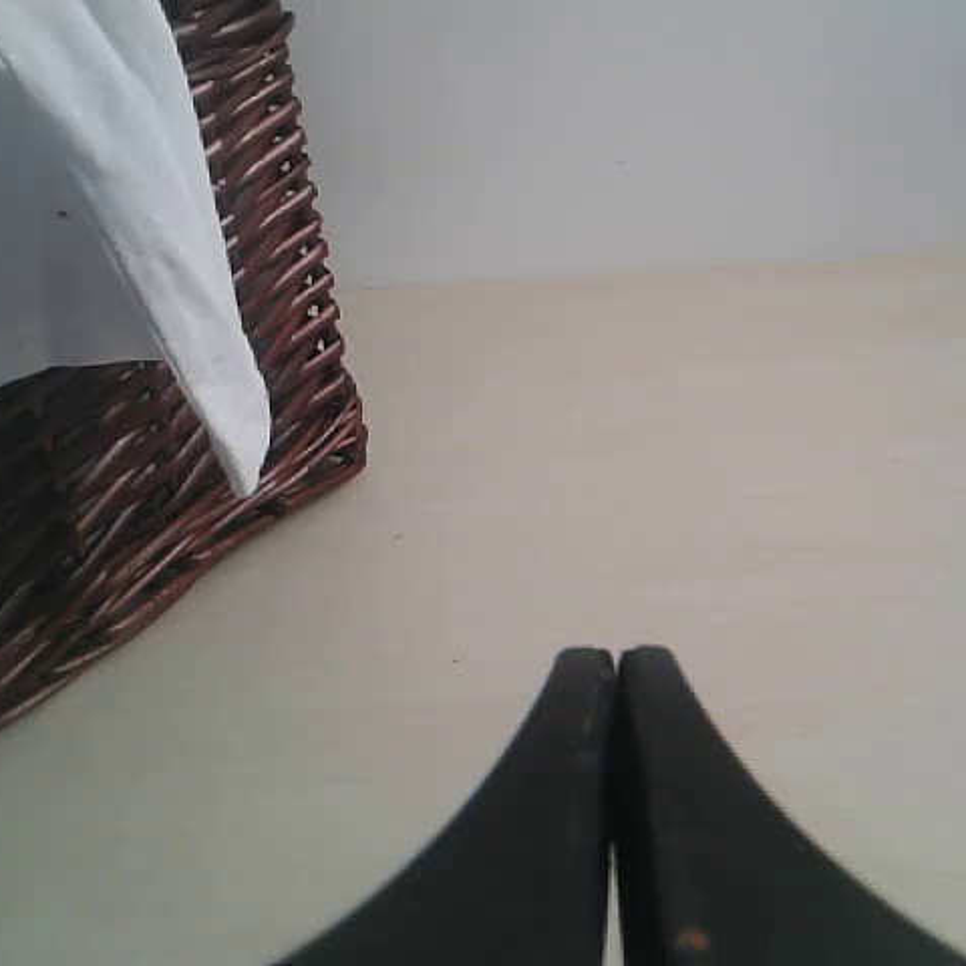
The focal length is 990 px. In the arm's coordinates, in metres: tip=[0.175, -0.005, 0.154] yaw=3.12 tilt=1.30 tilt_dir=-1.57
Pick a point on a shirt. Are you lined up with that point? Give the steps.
Shirt: pixel (143, 224)
Going straight down, the gripper lands: below the image
Gap right in the image ≈ -0.120 m
Gap up in the image ≈ 0.163 m
Image right, in the arm's axes = (cos(yaw), sin(yaw)) = (cos(3.12), sin(3.12)) = (-1.000, 0.022)
Image up, in the arm's axes = (-sin(yaw), cos(yaw)) = (-0.022, -1.000)
Move = gap right × image right + gap up × image up = -0.120 × (-1.000, 0.022) + 0.163 × (-0.022, -1.000) = (0.116, -0.166) m
Target = tip + move = (0.175, -0.005) + (0.116, -0.166) = (0.291, -0.171) m
Length of the move = √(0.116² + (-0.166)²) = 0.203 m
Lined up (within 0.02 m)? 0.203 ≥ 0.02, so no
